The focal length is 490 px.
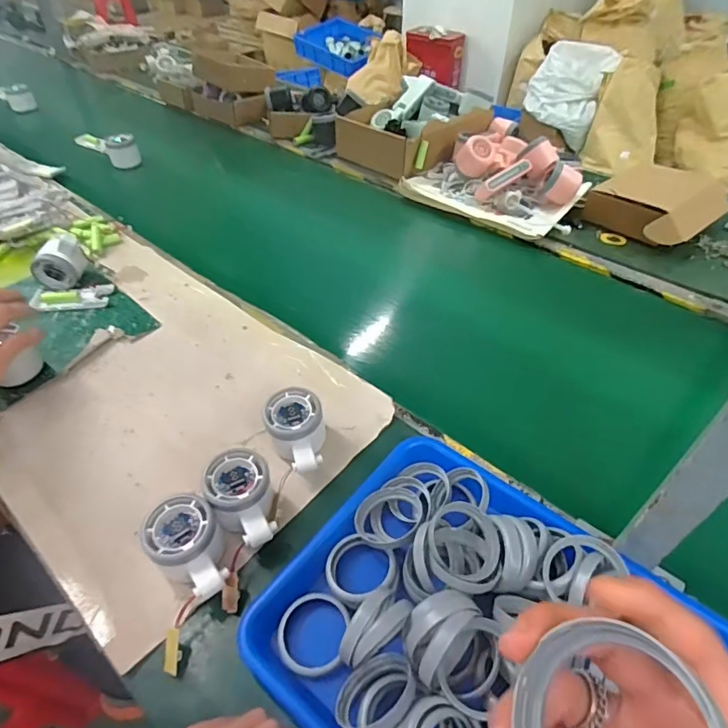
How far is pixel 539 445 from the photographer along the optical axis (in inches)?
25.91

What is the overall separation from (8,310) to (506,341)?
0.609 m

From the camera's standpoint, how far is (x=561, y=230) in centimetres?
75.5

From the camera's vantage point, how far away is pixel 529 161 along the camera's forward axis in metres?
0.841

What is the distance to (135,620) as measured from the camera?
15.45 inches

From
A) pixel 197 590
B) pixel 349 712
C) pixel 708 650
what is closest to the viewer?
pixel 708 650

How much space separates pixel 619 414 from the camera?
624 mm

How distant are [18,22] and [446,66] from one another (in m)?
1.848

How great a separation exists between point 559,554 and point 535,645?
0.785ft

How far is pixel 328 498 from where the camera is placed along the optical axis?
0.470m

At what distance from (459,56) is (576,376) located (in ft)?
7.956

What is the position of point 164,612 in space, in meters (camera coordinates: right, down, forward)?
(-0.161, 0.201, 0.396)

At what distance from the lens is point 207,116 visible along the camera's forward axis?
45.28 inches

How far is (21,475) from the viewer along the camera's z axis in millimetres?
471

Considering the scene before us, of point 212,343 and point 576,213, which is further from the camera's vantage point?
point 576,213

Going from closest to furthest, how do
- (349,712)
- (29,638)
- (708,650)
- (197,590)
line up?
(708,650) → (349,712) → (197,590) → (29,638)

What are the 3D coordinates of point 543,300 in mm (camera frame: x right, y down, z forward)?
(263, -93, 718)

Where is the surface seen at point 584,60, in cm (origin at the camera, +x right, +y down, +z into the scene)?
(98.8, -135.8, 219.8)

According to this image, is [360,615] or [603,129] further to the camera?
[603,129]

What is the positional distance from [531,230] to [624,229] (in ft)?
0.459

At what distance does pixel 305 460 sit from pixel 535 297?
44.7 cm

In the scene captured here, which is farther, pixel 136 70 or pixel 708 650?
pixel 136 70

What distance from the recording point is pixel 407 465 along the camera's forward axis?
0.461 m
